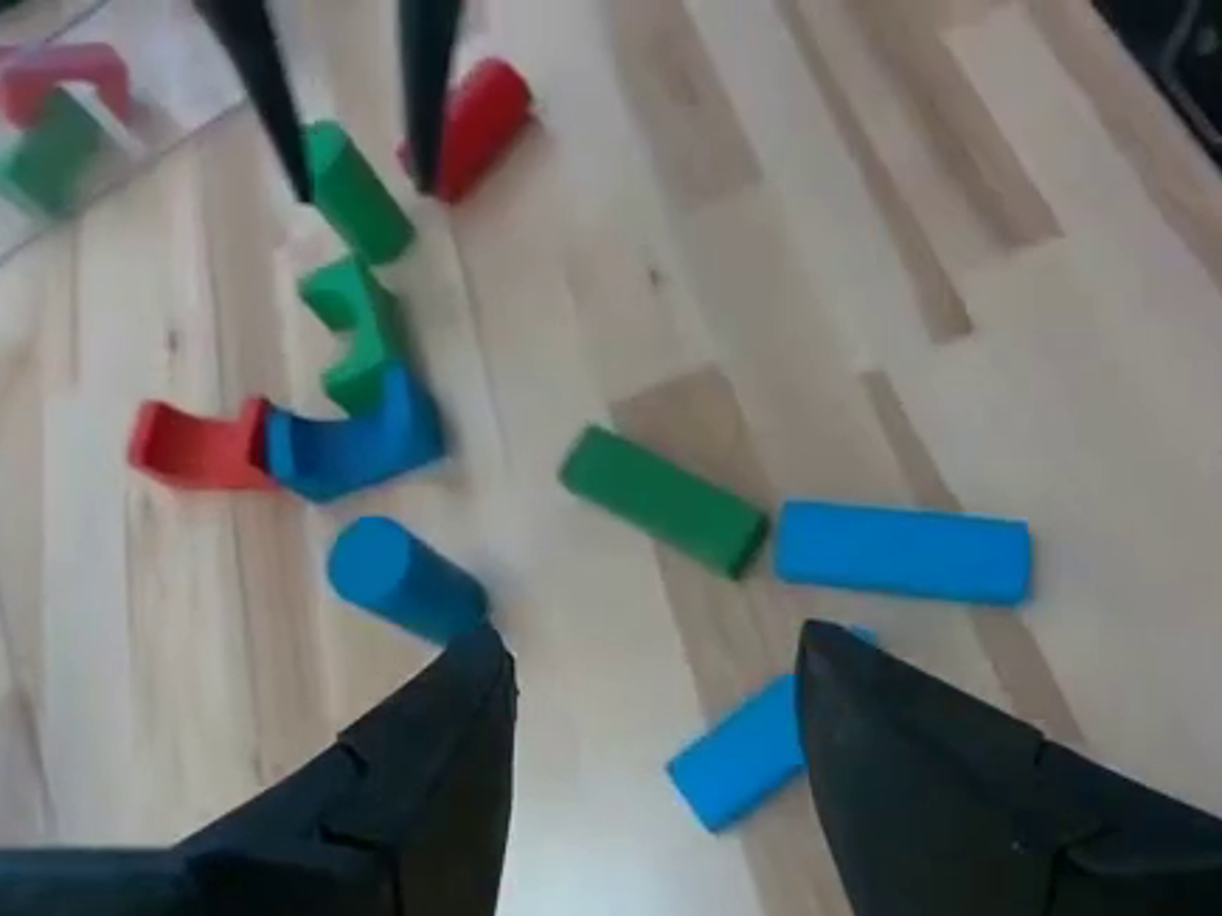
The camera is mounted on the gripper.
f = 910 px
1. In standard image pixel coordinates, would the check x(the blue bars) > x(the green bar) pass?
yes
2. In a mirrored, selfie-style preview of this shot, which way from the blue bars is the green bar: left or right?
right
